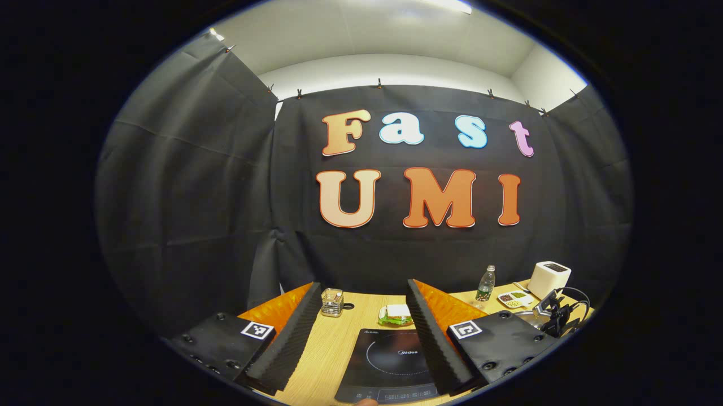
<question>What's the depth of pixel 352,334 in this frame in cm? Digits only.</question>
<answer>39.9</answer>
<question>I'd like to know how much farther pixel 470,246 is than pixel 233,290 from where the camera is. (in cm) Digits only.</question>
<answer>24.0</answer>
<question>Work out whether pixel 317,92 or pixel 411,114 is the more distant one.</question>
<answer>pixel 317,92</answer>
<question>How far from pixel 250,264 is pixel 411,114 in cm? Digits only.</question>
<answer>125.5</answer>
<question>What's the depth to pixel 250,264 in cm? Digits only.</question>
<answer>66.5</answer>
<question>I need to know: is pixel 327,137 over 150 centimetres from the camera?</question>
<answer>No.</answer>
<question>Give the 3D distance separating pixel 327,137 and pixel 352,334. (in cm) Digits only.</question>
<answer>108.9</answer>
